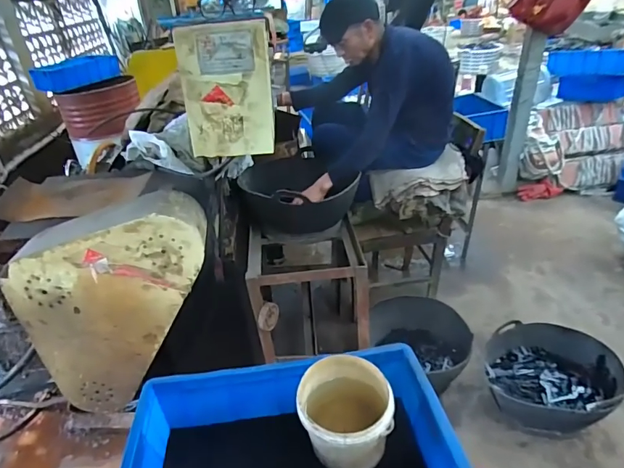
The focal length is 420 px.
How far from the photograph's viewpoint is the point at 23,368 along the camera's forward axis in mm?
1763

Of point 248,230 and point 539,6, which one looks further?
point 539,6

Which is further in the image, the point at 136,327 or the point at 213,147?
the point at 136,327

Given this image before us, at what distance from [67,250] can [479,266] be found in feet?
6.83

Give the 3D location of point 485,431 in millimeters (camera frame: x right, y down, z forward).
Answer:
(593, 686, 1522)

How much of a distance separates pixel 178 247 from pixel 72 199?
571 mm

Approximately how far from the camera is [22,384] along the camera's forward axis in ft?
5.72

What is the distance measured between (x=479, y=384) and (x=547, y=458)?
31.3cm

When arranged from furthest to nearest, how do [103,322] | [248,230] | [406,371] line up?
[248,230] > [103,322] > [406,371]

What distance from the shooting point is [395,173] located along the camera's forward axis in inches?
66.23

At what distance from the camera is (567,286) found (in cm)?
223.4

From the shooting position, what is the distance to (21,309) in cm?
117.2

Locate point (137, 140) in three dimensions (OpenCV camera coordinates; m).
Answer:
(-0.550, -0.294, 1.269)

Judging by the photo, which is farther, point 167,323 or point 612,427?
point 612,427

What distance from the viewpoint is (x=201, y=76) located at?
938 mm

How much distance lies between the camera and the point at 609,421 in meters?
1.53

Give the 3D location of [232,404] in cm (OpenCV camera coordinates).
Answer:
(-17.8, 37.6, 90.8)

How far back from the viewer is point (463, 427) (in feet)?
5.00

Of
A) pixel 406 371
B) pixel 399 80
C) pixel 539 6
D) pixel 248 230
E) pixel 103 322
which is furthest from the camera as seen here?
pixel 539 6

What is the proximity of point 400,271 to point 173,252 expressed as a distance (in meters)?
1.57

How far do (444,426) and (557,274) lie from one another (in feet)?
6.38

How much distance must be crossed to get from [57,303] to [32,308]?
0.07m

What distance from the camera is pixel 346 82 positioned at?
1761 millimetres
